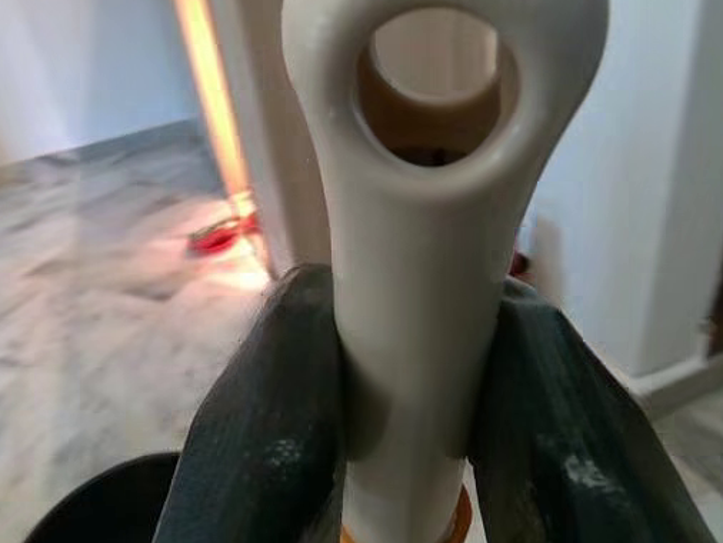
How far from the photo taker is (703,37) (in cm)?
70.3

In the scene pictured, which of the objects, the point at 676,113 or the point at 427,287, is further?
the point at 676,113

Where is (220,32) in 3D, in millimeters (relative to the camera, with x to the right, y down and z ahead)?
(-265, -451, 1076)

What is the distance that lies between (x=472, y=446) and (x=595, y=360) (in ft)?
0.078

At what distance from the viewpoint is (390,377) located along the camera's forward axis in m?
0.072

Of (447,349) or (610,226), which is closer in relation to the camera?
(447,349)

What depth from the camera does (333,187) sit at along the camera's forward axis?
0.204 ft

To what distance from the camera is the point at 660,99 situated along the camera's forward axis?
763 millimetres

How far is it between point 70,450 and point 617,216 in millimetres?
1060

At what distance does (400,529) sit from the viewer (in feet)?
0.312

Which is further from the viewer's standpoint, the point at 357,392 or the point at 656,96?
the point at 656,96

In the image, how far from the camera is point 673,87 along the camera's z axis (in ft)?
2.439

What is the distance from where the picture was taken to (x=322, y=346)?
71 mm

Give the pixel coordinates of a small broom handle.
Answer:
(433, 193)

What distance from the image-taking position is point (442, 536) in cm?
10.0

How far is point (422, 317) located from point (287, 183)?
0.981m

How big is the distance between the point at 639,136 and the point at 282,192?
0.575 meters

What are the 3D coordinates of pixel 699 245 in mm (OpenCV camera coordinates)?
(496, -39, 852)
